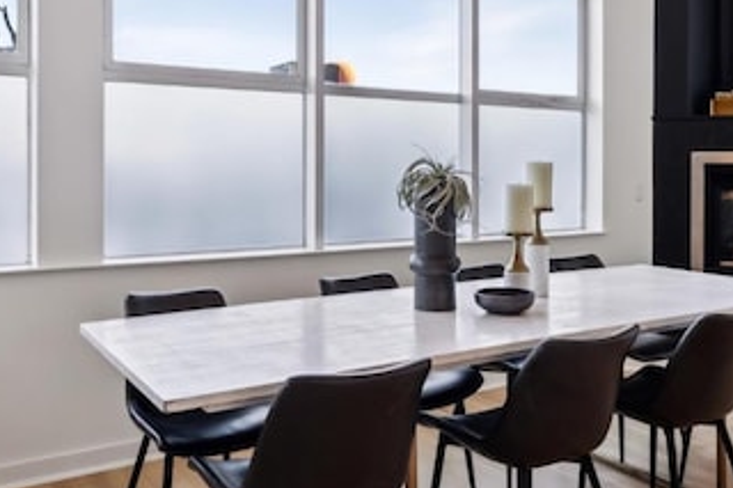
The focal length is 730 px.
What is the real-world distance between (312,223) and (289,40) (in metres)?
0.98

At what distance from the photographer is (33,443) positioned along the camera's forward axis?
10.1 ft

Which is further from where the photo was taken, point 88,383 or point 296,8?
point 296,8

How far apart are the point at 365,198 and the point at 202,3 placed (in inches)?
54.5

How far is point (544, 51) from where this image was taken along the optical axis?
4843 mm

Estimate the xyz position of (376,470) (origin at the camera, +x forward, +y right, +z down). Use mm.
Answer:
(1774, 25, 527)

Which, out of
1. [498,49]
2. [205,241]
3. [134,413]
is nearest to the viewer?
[134,413]

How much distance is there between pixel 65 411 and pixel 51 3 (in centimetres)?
172

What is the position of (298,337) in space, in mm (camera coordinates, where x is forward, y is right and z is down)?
(2211, -201, 273)

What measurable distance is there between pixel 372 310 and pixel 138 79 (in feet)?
5.43

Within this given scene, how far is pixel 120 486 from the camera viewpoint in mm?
3083

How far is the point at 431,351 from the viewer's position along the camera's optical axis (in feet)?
6.73

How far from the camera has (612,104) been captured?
16.3 ft

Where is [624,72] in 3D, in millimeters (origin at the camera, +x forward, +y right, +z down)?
(4974, 1801, -1209)

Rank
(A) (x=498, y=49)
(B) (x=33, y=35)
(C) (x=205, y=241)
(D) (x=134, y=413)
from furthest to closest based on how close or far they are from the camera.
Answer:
1. (A) (x=498, y=49)
2. (C) (x=205, y=241)
3. (B) (x=33, y=35)
4. (D) (x=134, y=413)

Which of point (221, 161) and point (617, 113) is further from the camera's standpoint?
point (617, 113)

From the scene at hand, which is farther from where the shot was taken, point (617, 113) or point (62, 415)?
point (617, 113)

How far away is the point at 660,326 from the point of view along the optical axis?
2.50m

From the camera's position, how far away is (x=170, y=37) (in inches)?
136

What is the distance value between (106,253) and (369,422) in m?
2.08

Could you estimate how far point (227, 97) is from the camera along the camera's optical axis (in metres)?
3.64

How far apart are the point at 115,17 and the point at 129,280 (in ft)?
3.98

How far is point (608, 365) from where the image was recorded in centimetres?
204
